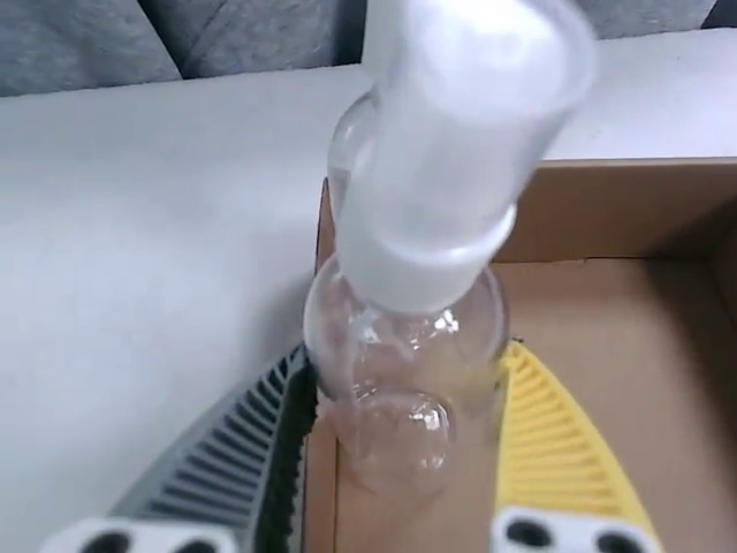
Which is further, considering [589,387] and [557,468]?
[589,387]

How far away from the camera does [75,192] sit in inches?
9.94

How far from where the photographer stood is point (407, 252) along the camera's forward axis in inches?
3.20

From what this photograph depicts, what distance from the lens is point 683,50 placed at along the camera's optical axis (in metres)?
0.329

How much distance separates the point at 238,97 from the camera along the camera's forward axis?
298mm

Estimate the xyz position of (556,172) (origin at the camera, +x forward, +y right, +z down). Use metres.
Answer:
(0.184, 0.066, -0.037)

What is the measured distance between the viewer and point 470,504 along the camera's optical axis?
16.2cm

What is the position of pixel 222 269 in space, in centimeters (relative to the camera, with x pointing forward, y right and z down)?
(22.5, -6.4, -0.3)

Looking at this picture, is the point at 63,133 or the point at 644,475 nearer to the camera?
the point at 644,475

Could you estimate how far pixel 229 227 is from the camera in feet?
0.787

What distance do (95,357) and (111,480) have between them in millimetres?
50

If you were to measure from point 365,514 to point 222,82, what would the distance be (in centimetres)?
24.9

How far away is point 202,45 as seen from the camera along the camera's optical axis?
0.289m

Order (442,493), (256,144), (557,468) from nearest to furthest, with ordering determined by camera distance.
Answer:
(557,468) < (442,493) < (256,144)

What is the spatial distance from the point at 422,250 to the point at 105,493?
14.8 centimetres

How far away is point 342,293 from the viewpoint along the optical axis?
4.10 inches

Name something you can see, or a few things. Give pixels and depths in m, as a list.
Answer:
- spray-topped bottle (404,334): 0.102 m
